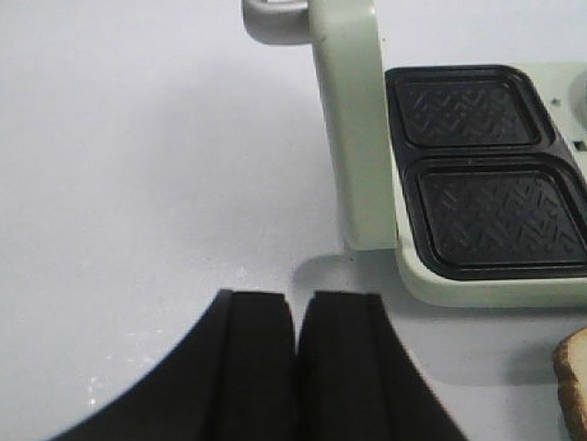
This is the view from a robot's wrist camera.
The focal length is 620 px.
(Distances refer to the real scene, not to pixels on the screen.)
The direct distance between point [280, 100] and point [122, 45] works out to 21.1 centimeters.
The direct distance between point [434, 148] and point [437, 307] works out to 12.8 centimeters.
The direct distance between point [82, 4] and point [23, 402] works out to 53.9 centimeters.
In camera coordinates, point [122, 45] has a depth of 71.4 centimeters.
Looking through the camera, point [65, 196] is about 54.5 centimeters away.
